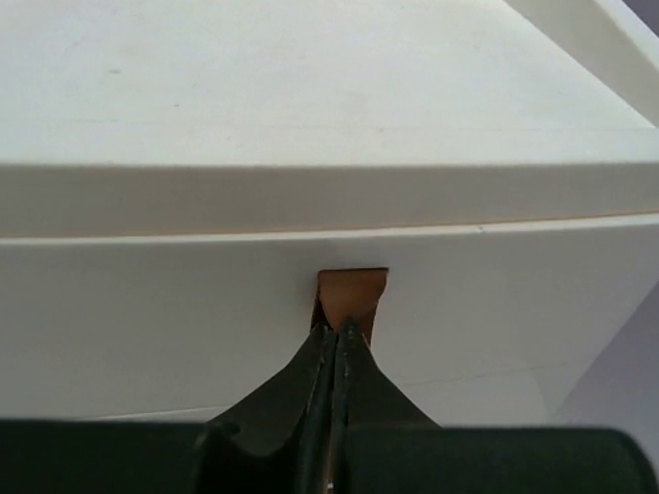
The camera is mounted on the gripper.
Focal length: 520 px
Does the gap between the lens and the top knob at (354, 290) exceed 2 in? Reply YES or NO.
YES
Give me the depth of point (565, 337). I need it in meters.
I'd say 0.184 m.
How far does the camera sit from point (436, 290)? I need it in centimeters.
It's about 15.2 cm away.
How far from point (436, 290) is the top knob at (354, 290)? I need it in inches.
1.1 in
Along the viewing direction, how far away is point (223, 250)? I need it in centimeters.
Maybe 12.8 cm.
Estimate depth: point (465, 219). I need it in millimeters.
Depth: 138 mm.
